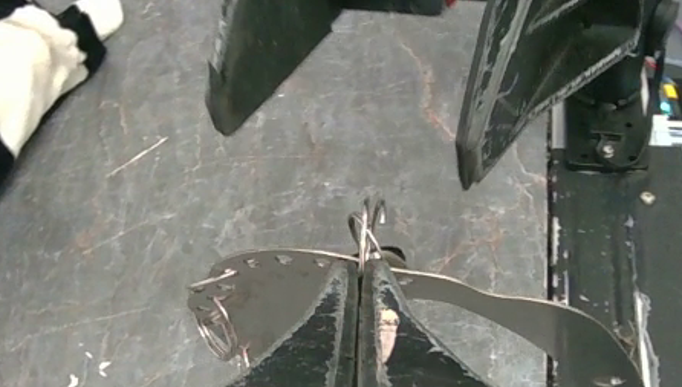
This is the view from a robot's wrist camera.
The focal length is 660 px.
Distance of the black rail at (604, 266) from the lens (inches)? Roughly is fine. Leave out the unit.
20
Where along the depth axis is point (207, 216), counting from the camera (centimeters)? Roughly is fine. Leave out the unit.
59
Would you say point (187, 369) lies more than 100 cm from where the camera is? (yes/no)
No
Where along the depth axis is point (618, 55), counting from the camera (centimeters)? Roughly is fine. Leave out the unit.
18
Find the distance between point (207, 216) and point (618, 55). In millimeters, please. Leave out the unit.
460
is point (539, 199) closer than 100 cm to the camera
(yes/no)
Yes
